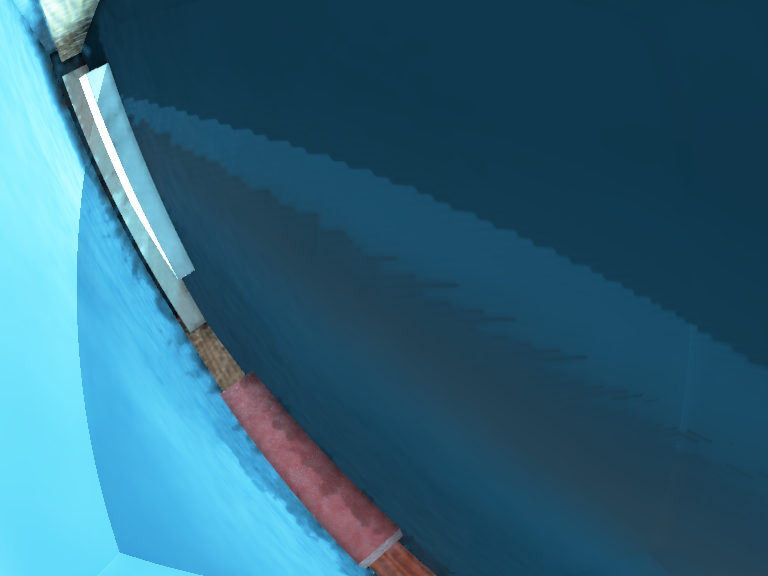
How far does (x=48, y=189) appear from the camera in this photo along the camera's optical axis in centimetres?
25.1

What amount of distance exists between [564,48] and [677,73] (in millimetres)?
30

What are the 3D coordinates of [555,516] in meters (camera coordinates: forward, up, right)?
(0.225, -0.161, 0.121)

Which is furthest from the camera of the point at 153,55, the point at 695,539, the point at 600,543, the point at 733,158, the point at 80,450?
the point at 153,55

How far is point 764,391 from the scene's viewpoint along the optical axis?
0.252ft

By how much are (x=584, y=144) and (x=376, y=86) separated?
0.278 feet

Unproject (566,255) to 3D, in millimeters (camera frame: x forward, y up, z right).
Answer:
(119, 11, 60)

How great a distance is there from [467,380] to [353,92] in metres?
0.161

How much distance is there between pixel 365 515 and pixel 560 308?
1090 millimetres

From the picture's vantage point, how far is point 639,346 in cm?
11.2

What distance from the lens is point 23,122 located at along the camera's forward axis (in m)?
0.229

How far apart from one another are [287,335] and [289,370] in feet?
0.621

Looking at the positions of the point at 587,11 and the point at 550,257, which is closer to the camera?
the point at 587,11

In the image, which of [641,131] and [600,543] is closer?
[641,131]

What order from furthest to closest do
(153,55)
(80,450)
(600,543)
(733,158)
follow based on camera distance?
(153,55) > (600,543) > (80,450) > (733,158)

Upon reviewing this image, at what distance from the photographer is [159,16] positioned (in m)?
0.269

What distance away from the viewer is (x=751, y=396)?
0.082 meters

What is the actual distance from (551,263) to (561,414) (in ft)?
0.270

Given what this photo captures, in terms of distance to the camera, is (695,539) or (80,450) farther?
(695,539)

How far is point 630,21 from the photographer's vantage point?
0.207ft

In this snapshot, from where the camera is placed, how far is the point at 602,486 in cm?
16.7

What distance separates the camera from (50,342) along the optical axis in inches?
4.66

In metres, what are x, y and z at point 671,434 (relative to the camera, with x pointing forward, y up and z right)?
(0.116, -0.057, 0.112)
